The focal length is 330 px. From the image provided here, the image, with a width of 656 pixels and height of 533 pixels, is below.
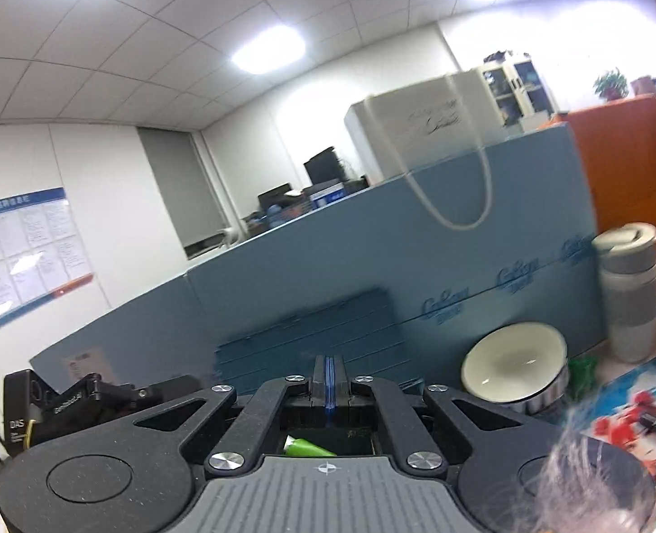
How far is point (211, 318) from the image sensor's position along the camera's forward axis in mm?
368

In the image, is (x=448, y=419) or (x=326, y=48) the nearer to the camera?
(x=448, y=419)

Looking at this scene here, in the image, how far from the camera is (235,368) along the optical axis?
0.352 meters

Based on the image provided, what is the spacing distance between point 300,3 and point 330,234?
2759mm

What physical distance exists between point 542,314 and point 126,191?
10.475 ft

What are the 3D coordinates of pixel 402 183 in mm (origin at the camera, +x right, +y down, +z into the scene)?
(72, -80, 314)

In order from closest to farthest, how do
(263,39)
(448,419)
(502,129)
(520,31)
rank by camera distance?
1. (448,419)
2. (502,129)
3. (263,39)
4. (520,31)

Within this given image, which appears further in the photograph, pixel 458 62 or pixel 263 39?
pixel 458 62

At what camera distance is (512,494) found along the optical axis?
0.135 feet

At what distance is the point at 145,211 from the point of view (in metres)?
2.813

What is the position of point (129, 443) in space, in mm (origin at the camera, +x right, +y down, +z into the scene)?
(-41, 36, 53)

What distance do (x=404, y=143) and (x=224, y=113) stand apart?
423.8 cm

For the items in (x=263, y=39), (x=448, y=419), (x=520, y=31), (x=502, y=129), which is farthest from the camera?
(x=520, y=31)

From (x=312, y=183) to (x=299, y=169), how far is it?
1.024 feet

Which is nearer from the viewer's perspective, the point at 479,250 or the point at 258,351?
the point at 479,250

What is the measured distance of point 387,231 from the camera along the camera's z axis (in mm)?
324

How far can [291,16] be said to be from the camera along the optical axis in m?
2.273

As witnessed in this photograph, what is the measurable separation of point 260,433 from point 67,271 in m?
2.538

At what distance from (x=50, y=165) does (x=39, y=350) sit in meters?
1.398

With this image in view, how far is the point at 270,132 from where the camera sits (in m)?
3.862

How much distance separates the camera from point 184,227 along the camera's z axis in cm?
330.2

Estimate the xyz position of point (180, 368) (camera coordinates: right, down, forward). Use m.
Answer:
(-0.205, 0.141, 0.422)

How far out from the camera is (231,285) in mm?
357
